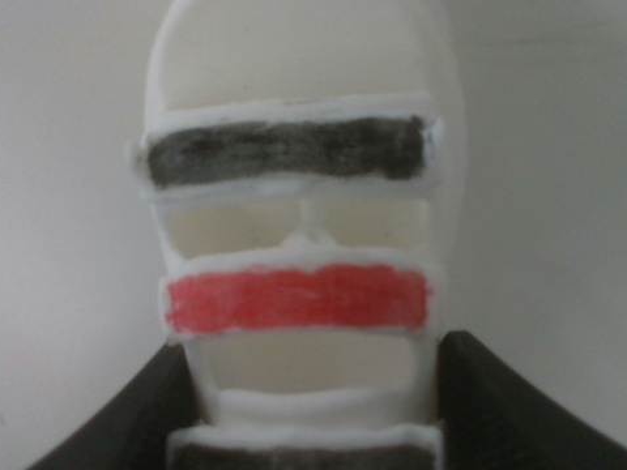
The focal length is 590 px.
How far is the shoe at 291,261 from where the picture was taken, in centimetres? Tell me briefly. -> About 8 cm.
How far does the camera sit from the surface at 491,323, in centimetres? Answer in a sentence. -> I'd say 14 cm.
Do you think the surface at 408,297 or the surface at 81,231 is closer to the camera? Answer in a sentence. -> The surface at 408,297 is nearer the lens.
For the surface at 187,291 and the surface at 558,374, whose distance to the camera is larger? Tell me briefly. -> The surface at 558,374, I'd say.
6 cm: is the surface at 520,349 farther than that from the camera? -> Yes.
